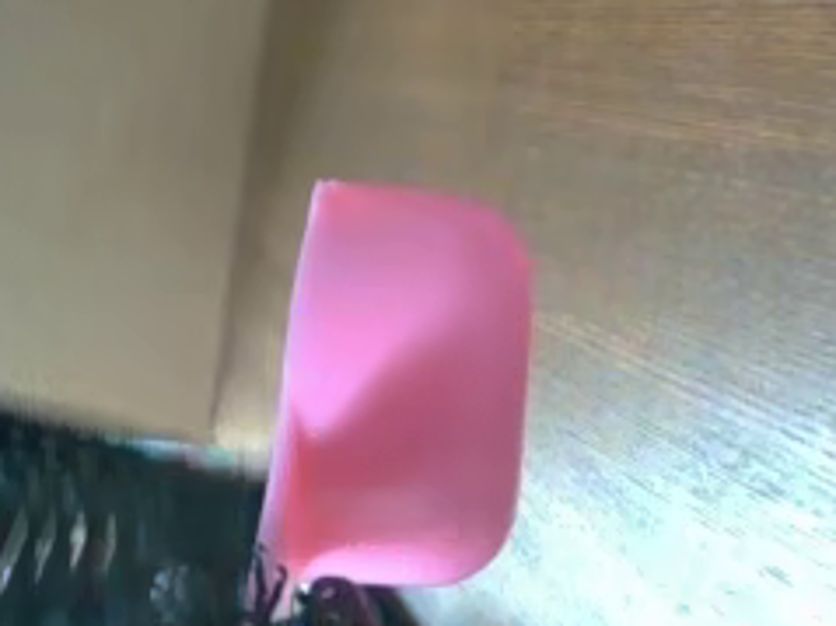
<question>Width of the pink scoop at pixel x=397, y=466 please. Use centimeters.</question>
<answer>2.3 cm</answer>
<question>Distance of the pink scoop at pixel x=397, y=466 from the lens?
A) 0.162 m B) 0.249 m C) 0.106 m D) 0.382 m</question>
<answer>C)</answer>
